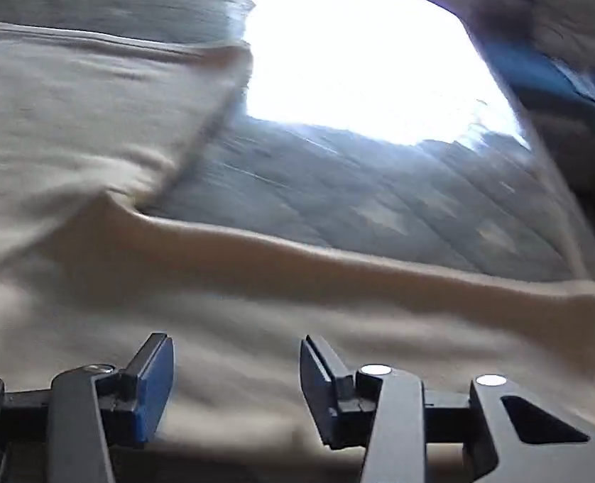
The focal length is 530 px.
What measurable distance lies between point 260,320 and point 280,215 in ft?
0.232

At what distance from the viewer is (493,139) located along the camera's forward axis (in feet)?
1.164

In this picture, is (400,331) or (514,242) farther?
(514,242)

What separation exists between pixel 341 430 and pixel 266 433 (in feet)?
0.255

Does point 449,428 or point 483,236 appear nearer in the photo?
point 449,428

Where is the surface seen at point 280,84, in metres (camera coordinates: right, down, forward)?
(-0.011, -0.112, 0.364)

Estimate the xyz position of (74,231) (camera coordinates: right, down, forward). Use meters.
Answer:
(-0.090, -0.004, 0.201)

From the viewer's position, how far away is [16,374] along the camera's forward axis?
0.508 feet

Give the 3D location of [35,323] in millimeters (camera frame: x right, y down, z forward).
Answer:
(-94, 30, 172)

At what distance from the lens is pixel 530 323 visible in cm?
21.9

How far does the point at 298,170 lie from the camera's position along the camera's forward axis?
0.285 m

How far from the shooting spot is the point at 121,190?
0.763 feet

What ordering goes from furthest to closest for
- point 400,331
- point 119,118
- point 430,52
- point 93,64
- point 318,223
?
point 430,52 > point 93,64 > point 119,118 > point 318,223 > point 400,331

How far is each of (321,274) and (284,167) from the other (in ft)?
0.294

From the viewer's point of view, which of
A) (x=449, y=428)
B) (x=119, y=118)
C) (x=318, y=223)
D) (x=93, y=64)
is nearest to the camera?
(x=449, y=428)

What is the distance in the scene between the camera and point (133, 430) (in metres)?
0.088

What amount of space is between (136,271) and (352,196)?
12.5 cm

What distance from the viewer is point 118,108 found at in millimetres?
295

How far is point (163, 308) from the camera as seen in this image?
0.637 feet

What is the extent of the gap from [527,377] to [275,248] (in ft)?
0.390

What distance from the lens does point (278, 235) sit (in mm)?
243

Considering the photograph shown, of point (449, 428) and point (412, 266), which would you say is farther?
point (412, 266)

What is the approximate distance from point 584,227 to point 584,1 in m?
1.918
